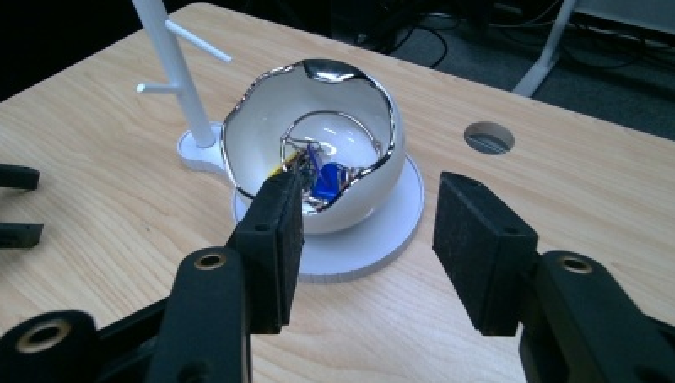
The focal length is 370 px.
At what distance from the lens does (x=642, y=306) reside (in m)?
0.257

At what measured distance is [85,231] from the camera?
0.333m

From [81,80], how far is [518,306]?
0.596 m

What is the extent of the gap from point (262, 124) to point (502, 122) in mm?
252

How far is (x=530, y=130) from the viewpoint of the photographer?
1.236 feet

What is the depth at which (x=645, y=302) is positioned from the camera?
0.258 meters

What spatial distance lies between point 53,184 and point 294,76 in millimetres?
284

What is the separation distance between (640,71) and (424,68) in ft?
5.165

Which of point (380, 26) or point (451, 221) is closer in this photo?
point (451, 221)

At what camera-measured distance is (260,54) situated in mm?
506

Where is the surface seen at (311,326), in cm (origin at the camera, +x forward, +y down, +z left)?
(26.4, 9.7, 1.9)

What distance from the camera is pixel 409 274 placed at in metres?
0.284

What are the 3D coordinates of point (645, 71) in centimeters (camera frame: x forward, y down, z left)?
(148.7, -49.4, -126.9)

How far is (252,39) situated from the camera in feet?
1.753

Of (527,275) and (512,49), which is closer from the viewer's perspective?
(527,275)

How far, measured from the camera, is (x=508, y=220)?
0.078 metres

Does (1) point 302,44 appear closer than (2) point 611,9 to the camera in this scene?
Yes

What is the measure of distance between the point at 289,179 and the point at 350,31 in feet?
5.856

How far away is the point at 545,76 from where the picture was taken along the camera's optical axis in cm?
148.8

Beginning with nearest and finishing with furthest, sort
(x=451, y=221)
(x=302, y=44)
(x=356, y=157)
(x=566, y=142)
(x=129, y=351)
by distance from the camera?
(x=129, y=351)
(x=451, y=221)
(x=356, y=157)
(x=566, y=142)
(x=302, y=44)

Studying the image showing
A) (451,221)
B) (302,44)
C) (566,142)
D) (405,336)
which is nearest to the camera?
(451,221)

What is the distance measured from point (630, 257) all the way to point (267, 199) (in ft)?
1.031

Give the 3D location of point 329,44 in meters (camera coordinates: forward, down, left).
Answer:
(0.511, -0.206, 0.011)
